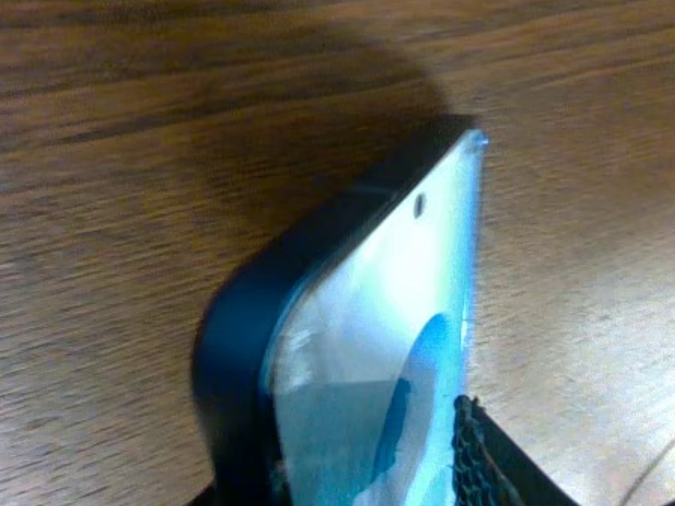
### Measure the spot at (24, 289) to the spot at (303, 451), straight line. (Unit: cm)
5.4cm

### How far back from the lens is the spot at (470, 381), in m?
0.139m

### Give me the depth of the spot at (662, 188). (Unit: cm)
13.7cm

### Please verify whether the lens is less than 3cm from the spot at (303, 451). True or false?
False

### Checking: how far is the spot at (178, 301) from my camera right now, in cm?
9.5cm

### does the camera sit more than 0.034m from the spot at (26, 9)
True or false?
True

